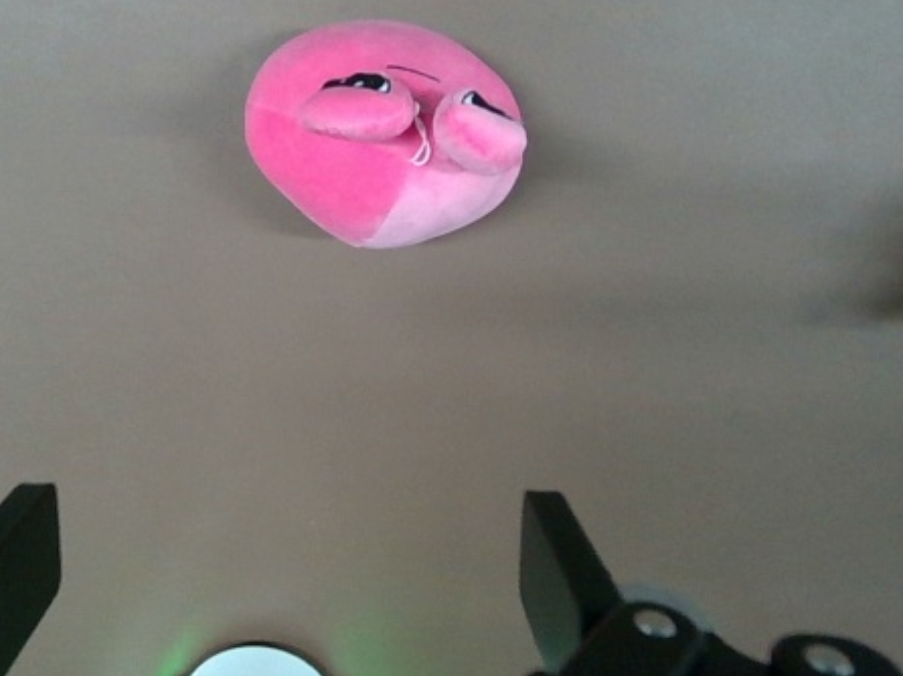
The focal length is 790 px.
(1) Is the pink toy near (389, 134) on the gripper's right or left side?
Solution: right
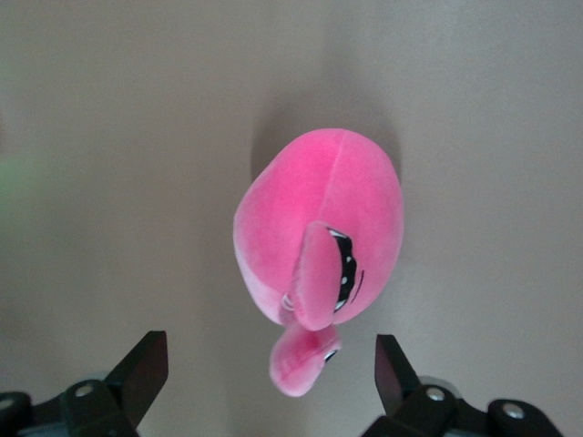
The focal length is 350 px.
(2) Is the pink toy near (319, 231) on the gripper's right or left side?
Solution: right
